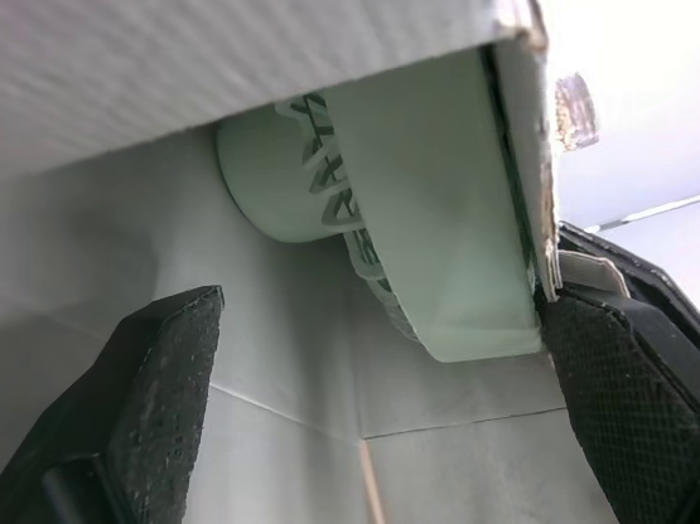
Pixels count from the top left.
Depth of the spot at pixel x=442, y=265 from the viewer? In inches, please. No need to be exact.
3 inches

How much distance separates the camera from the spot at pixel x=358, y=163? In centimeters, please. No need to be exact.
7 centimeters

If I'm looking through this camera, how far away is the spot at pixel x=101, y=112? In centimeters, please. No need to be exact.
5 centimeters

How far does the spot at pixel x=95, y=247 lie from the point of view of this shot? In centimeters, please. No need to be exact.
10 centimeters

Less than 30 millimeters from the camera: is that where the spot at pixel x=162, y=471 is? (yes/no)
no

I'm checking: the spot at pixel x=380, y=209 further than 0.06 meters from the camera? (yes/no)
yes

